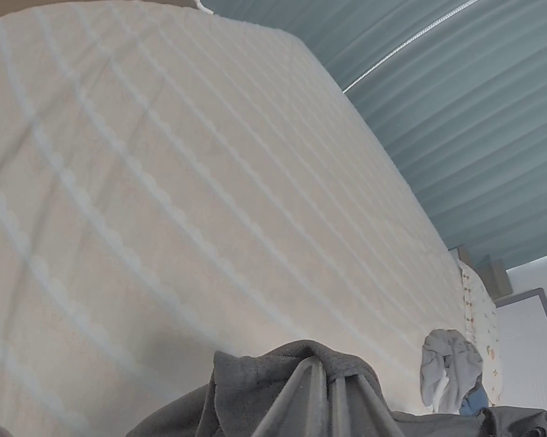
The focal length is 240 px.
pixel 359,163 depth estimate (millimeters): 742
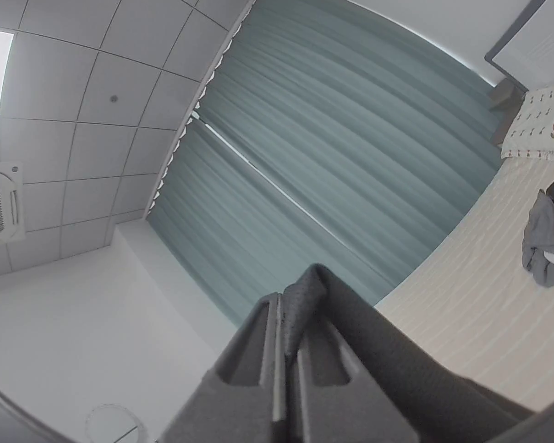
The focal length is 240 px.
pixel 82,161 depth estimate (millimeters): 1725
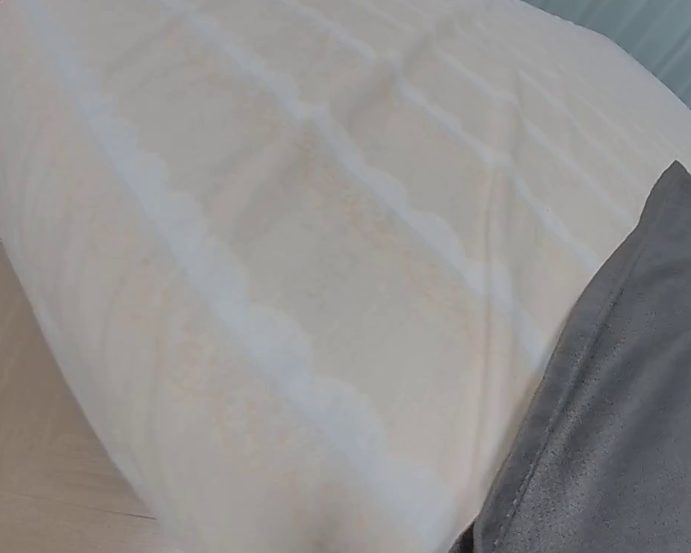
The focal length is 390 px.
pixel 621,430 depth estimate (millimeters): 104
